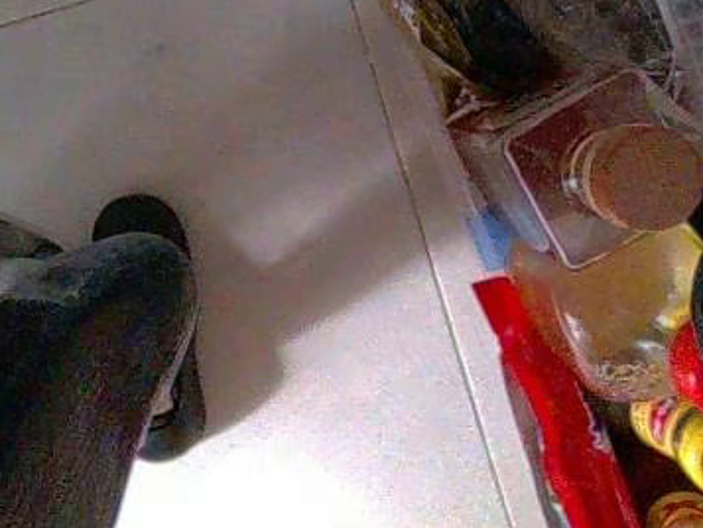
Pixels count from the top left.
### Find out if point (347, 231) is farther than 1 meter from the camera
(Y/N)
N.

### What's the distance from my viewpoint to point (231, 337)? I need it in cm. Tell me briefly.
Along the camera's viewing axis, point (231, 337) is 65.6 centimeters out.

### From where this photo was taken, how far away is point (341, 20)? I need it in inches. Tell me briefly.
Point (341, 20) has a depth from the camera of 24.0 inches.

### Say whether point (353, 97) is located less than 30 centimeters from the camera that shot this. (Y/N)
N.

